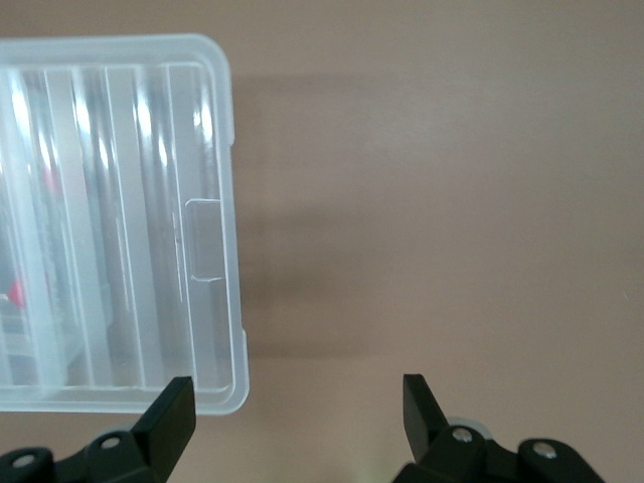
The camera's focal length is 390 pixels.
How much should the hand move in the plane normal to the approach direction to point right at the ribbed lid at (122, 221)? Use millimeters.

Left: 217 millimeters, then up: 51 millimeters.

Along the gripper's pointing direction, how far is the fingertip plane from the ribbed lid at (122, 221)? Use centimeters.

Approx. 28.7 centimeters.

